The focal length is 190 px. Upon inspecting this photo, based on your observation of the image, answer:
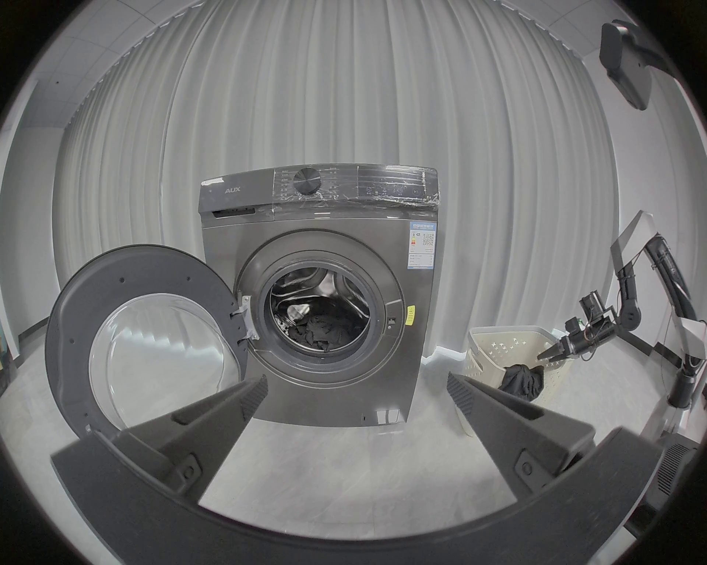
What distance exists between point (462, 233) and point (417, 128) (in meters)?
0.557

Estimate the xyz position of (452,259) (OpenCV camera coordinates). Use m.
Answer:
(0.514, -0.111, 0.912)

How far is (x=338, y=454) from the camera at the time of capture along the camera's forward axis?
509 mm

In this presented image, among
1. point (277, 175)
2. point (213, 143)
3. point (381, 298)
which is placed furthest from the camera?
point (213, 143)

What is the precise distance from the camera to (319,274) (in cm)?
74.5

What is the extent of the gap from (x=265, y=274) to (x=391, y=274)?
1.026 feet

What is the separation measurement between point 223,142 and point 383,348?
110.6 cm

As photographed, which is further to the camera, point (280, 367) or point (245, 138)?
point (245, 138)

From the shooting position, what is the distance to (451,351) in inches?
40.66

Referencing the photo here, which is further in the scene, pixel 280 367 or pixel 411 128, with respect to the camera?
pixel 411 128

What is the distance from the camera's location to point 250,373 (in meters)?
0.534

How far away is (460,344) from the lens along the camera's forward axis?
100.2cm

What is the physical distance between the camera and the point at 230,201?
1.264 ft

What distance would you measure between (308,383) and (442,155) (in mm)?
1069

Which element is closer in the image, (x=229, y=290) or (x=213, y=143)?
(x=229, y=290)

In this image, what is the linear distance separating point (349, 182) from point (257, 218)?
0.740ft

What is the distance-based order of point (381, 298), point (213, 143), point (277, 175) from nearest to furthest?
point (277, 175) → point (381, 298) → point (213, 143)

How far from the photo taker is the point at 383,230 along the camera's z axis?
0.420 metres

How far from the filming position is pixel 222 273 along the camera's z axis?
0.447 meters

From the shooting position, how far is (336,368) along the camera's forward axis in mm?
532

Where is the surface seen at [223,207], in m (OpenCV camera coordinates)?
(-0.312, -0.179, 0.386)

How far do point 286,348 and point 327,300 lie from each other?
285mm

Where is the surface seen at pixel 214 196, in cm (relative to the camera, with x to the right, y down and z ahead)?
(-34.4, -20.9, 38.3)
